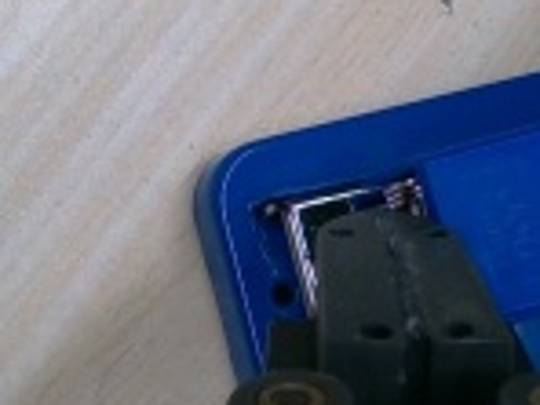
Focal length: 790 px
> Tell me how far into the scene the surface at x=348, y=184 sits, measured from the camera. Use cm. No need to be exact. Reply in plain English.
The surface at x=348, y=184 sits about 11 centimetres away.
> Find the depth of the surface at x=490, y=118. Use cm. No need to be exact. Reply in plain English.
Around 13 centimetres.
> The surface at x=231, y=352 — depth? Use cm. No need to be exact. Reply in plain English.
The camera is 12 centimetres from the surface at x=231, y=352.
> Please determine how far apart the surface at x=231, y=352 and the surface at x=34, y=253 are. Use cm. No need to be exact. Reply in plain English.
I'd say 3 centimetres.
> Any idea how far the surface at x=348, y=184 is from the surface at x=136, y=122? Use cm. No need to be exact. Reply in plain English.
My estimate is 4 centimetres.
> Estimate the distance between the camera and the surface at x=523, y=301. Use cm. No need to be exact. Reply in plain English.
Maybe 9 centimetres.
